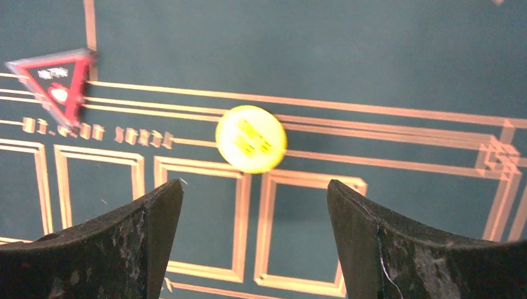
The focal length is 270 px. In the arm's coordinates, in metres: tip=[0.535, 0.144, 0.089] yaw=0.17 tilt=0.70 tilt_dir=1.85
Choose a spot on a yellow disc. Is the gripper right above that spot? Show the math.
Yellow disc: pixel (251, 139)
Going straight down, the gripper lands at: (266, 161)
Offset right in the image: about -0.011 m
Offset up in the image: about 0.017 m
Image right, in the arm's axes = (cos(yaw), sin(yaw)) = (cos(0.17), sin(0.17)) = (0.986, 0.169)
Image up, in the arm's axes = (-sin(yaw), cos(yaw)) = (-0.169, 0.986)
Move = offset right * image right + offset up * image up = -0.011 * (0.986, 0.169) + 0.017 * (-0.169, 0.986) = (-0.014, 0.015) m
Goal = tip + move = (0.535, 0.144) + (-0.014, 0.015) = (0.521, 0.159) m
Length of the move = sqrt((-0.014)^2 + 0.015^2) = 0.021 m
Lined up (within 0.02 m)? 0.021 >= 0.02, so no
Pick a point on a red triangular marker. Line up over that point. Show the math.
Red triangular marker: pixel (51, 74)
Going straight down, the gripper lands at: (266, 161)
Offset right in the image: about -0.171 m
Offset up in the image: about 0.070 m
Image right, in the arm's axes = (cos(yaw), sin(yaw)) = (cos(0.17), sin(0.17)) = (0.986, 0.169)
Image up, in the arm's axes = (-sin(yaw), cos(yaw)) = (-0.169, 0.986)
Move = offset right * image right + offset up * image up = -0.171 * (0.986, 0.169) + 0.070 * (-0.169, 0.986) = (-0.180, 0.040) m
Goal = tip + move = (0.535, 0.144) + (-0.180, 0.040) = (0.355, 0.184) m
Length of the move = sqrt((-0.180)^2 + 0.040^2) = 0.184 m
Lined up before moving (within 0.02 m)? 0.184 >= 0.02, so no
